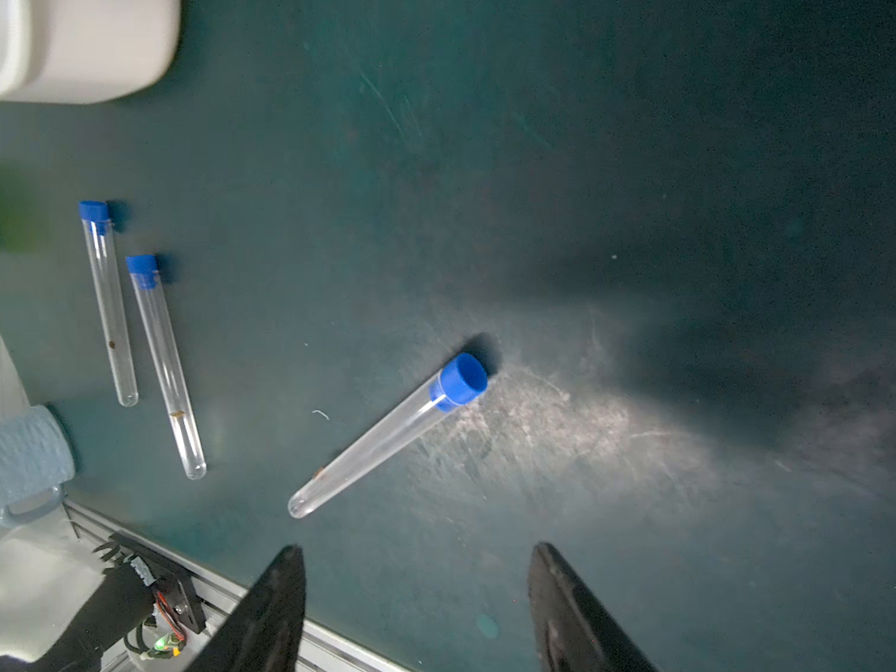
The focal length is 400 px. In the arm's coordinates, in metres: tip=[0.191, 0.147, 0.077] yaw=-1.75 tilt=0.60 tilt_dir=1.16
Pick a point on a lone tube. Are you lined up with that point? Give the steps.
Lone tube: pixel (384, 436)
Where the gripper would land, going straight down: (517, 432)
Gap right in the image ≈ -0.063 m
Gap up in the image ≈ -0.023 m
Image right, in the arm's axes = (cos(yaw), sin(yaw)) = (cos(-1.75), sin(-1.75)) = (-0.178, -0.984)
Image up, in the arm's axes = (-sin(yaw), cos(yaw)) = (0.984, -0.178)
Move = gap right * image right + gap up * image up = -0.063 * (-0.178, -0.984) + (-0.023) * (0.984, -0.178) = (-0.011, 0.066) m
Target = tip + move = (0.191, 0.147) + (-0.011, 0.066) = (0.180, 0.213) m
Length of the move = sqrt((-0.011)^2 + 0.066^2) = 0.067 m
Lined up (within 0.02 m)? 0.067 >= 0.02, so no
